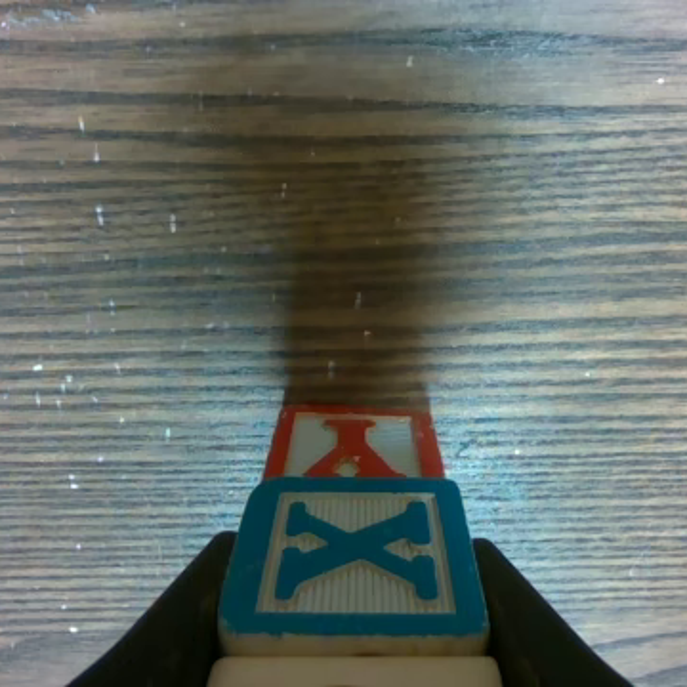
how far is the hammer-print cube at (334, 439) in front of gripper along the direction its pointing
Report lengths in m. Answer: 0.022
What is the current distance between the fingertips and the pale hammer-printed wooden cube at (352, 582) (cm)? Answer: 2.4
